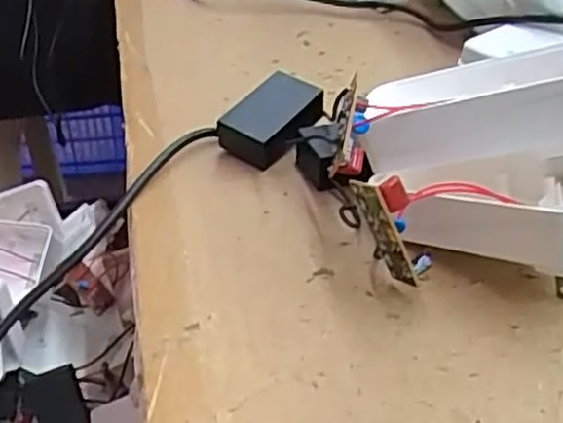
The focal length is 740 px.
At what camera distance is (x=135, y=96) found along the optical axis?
1.352ft

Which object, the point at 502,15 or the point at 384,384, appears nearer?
the point at 384,384

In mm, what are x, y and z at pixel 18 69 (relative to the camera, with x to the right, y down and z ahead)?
(-315, -169, 875)

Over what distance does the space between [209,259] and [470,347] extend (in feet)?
0.345

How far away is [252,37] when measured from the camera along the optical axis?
491mm

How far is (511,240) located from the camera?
259 millimetres

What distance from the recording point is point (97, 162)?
171.0 cm

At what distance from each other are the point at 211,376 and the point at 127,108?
0.193m

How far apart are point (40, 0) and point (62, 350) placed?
504mm

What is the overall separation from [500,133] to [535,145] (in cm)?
1.4

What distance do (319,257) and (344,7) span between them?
263mm

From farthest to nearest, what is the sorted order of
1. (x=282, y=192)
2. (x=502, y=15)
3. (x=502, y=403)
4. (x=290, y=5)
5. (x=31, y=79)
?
(x=31, y=79) → (x=290, y=5) → (x=502, y=15) → (x=282, y=192) → (x=502, y=403)

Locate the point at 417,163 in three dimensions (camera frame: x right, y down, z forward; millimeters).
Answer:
(53, -19, 290)

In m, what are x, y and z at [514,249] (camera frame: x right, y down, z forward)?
(0.083, 0.014, 0.262)

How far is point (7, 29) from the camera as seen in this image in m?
0.850

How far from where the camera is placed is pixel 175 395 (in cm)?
24.1

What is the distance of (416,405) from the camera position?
0.238 meters

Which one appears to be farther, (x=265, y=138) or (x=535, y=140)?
(x=265, y=138)

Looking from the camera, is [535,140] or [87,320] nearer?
[535,140]

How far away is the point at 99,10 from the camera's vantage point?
0.855 metres

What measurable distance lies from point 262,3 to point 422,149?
25.8 centimetres

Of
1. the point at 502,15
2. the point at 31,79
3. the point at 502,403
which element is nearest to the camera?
the point at 502,403

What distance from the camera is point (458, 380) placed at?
24.8cm
